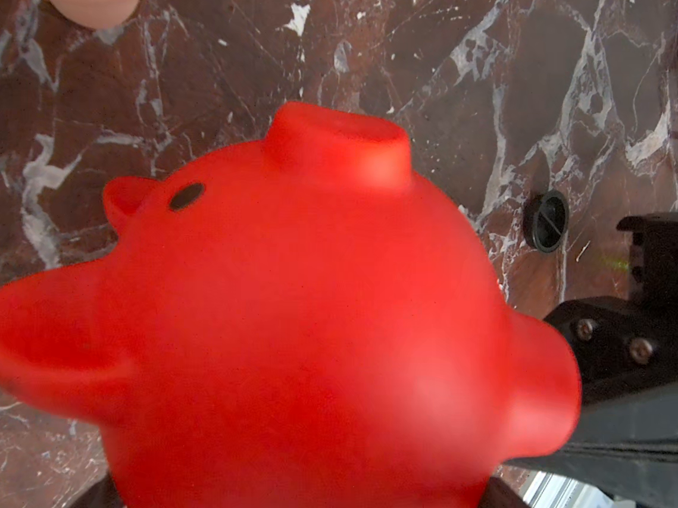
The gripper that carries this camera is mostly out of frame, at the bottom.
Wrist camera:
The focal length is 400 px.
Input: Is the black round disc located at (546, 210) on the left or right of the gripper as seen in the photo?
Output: Right.
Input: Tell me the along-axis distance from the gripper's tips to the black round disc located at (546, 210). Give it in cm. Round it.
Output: Around 17 centimeters.
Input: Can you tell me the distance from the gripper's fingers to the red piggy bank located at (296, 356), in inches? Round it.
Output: Around 2 inches.
